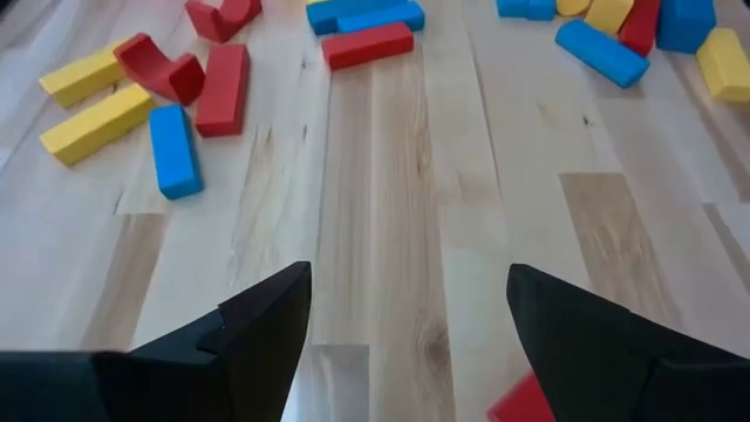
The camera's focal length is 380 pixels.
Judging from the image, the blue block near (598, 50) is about 7.9 cm long.
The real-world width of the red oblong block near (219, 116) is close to 3.1 cm.
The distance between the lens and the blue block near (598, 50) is 31.0 cm.
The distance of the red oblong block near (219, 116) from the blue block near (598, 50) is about 30.6 cm.
